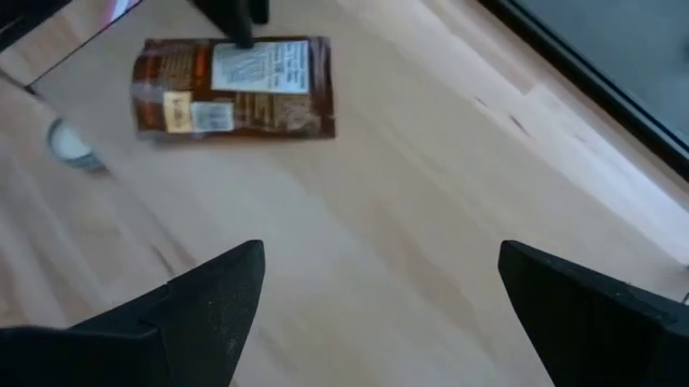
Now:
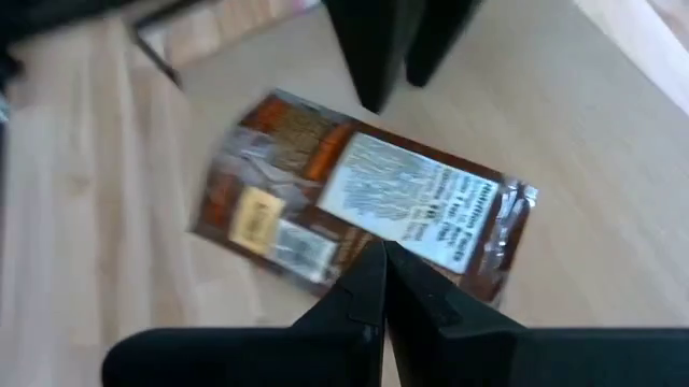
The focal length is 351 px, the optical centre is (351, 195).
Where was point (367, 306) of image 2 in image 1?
on the gripper
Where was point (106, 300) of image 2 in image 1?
hidden
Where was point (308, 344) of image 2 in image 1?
on the gripper
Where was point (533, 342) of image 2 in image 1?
on the gripper
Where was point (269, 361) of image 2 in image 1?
on the gripper
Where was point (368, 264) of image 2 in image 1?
on the gripper
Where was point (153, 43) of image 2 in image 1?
out of view
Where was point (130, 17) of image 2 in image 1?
out of view
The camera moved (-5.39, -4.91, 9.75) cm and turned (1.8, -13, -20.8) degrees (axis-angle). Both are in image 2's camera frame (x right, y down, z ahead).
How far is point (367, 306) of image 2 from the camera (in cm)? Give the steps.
In image 1: it moves with the camera, so can't triangulate
Depth by eye ≈ 6.5 cm
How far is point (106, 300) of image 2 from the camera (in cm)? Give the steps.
In image 1: hidden, so can't triangulate
Depth by eye ≈ 30.0 cm
